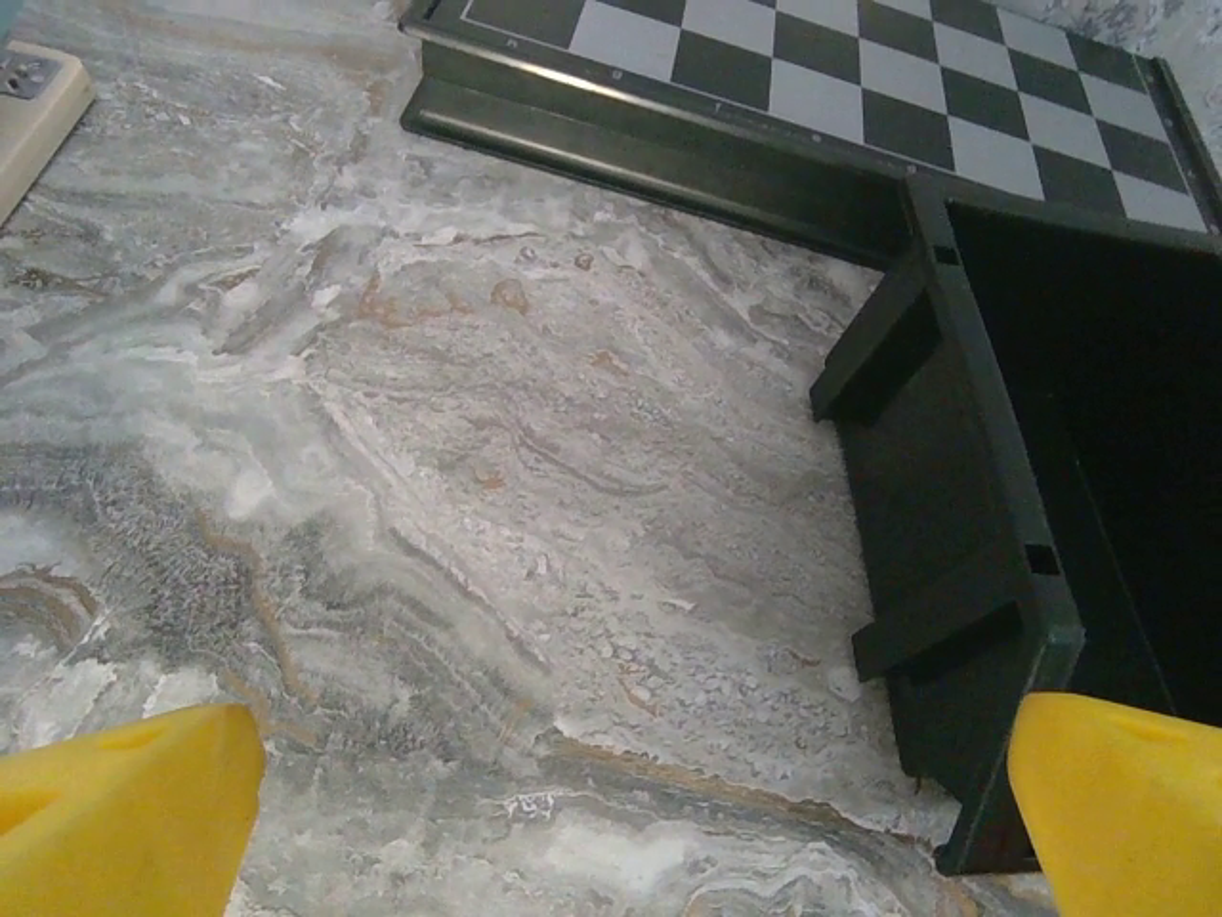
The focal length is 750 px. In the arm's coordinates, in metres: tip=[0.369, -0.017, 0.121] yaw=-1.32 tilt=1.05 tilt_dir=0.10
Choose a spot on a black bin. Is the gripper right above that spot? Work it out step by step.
Black bin: pixel (955, 516)
Where the gripper would land: (523, 844)
Error right in the picture ≈ 0.098 m
Error up in the picture ≈ 0.071 m
Picture right, in the arm's axes = (cos(yaw), sin(yaw)) = (cos(-1.32), sin(-1.32)) = (0.248, -0.969)
Picture up, in the arm's axes = (-sin(yaw), cos(yaw)) = (0.969, 0.248)
Move = error right · picture right + error up · picture up = 0.098 · (0.248, -0.969) + 0.071 · (0.969, 0.248) = (0.093, -0.077) m
Target = tip + move = (0.369, -0.017) + (0.093, -0.077) = (0.462, -0.094) m
Length of the move = √(0.093² + (-0.077)²) = 0.121 m
Lined up (within 0.02 m)? 0.121 ≥ 0.02, so no
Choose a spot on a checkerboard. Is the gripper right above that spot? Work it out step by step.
Checkerboard: pixel (862, 77)
Where the gripper would land: (523, 844)
Error right in the picture ≈ 0.118 m
Error up in the picture ≈ 0.290 m
Picture right, in the arm's axes = (cos(yaw), sin(yaw)) = (cos(-1.32), sin(-1.32)) = (0.248, -0.969)
Picture up, in the arm's axes = (-sin(yaw), cos(yaw)) = (0.969, 0.248)
Move = error right · picture right + error up · picture up = 0.118 · (0.248, -0.969) + 0.290 · (0.969, 0.248) = (0.310, -0.042) m
Target = tip + move = (0.369, -0.017) + (0.310, -0.042) = (0.679, -0.059) m
Length of the move = √(0.310² + (-0.042)²) = 0.313 m
Lined up (within 0.02 m)? 0.313 ≥ 0.02, so no
